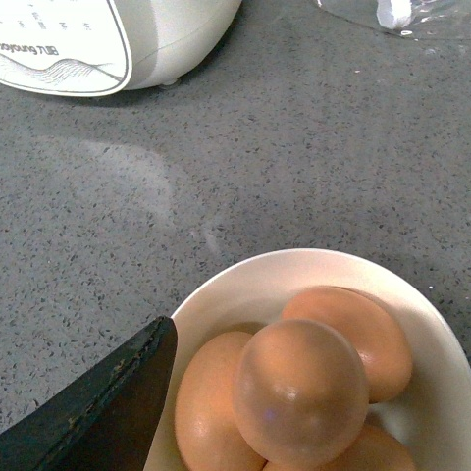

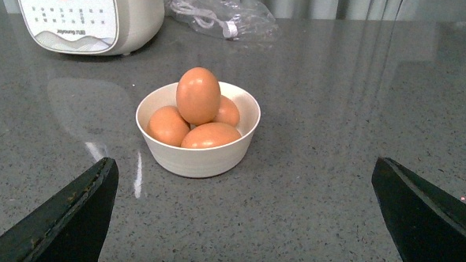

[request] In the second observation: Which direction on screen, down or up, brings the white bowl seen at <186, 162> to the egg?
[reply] Up
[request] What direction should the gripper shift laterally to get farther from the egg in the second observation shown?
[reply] Right
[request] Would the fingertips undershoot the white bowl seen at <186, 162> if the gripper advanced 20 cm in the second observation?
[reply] No
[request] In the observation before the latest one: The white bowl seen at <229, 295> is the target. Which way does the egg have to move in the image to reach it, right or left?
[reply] Left
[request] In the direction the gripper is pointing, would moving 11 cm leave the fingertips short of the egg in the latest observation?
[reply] Yes
